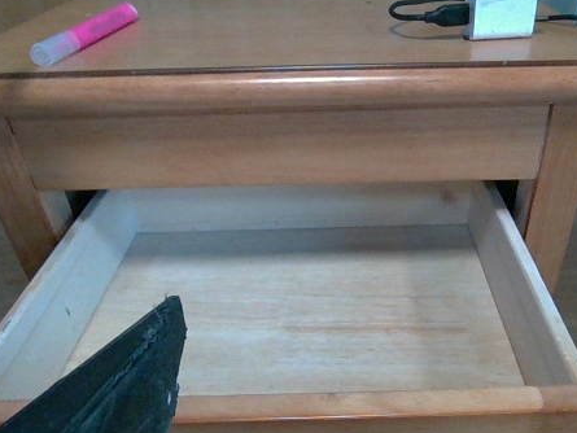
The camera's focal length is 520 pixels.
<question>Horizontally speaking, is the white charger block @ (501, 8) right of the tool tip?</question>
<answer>Yep.</answer>
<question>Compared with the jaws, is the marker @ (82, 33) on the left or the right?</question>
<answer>Left for the marker @ (82, 33).</answer>
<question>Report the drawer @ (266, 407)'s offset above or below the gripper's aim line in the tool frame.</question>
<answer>It's 129 millimetres down.</answer>
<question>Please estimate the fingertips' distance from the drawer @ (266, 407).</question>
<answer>It measures 156 millimetres.</answer>
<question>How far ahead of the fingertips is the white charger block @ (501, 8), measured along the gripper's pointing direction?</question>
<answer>Roughly 314 millimetres.</answer>
